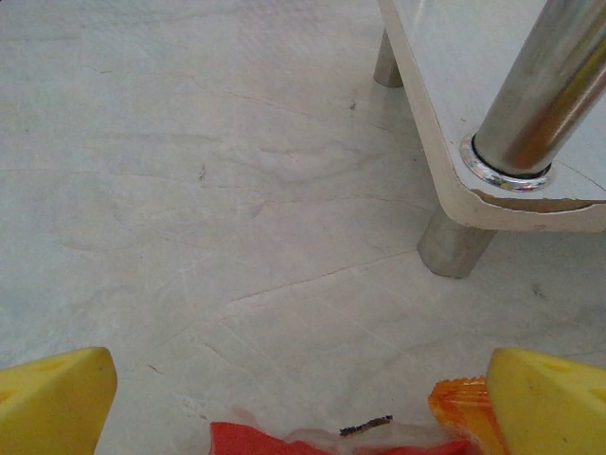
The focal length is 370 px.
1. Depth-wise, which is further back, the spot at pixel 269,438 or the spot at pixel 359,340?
The spot at pixel 359,340.
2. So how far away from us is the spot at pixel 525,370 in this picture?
0.08 m.
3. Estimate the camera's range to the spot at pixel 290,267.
0.17 m.
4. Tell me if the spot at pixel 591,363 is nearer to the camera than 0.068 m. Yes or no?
No.
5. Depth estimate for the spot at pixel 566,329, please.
0.16 m.
